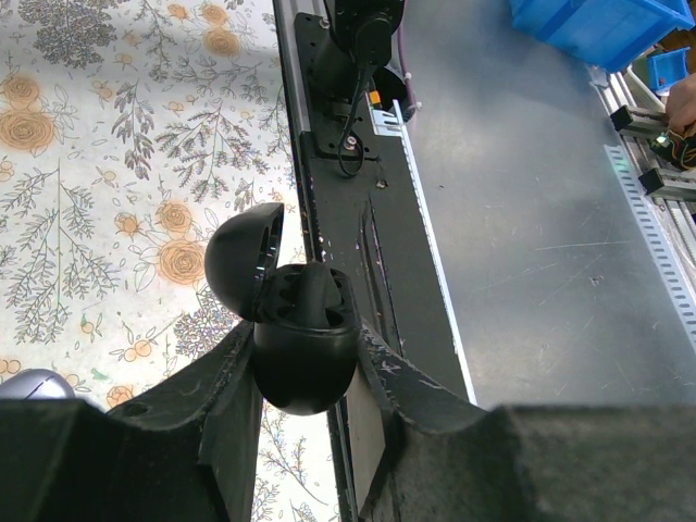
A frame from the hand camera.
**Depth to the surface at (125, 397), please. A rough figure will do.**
32 centimeters

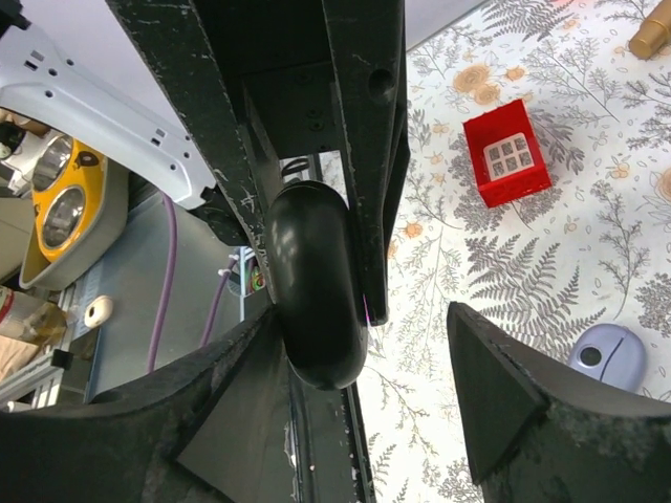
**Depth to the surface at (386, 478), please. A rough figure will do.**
38 centimeters

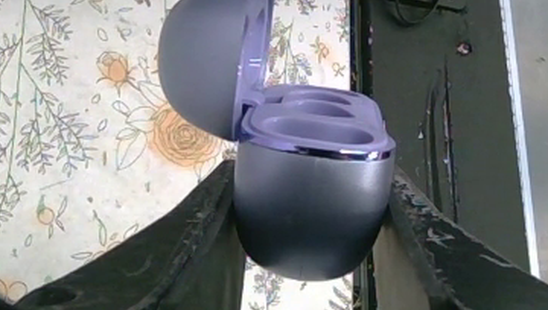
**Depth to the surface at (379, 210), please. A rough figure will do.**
11 centimeters

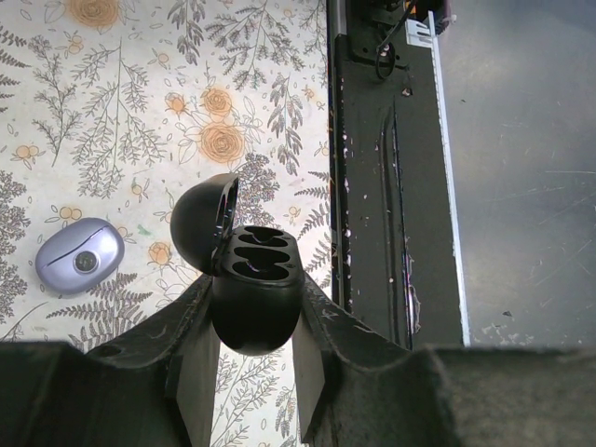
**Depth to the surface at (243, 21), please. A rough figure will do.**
41 centimeters

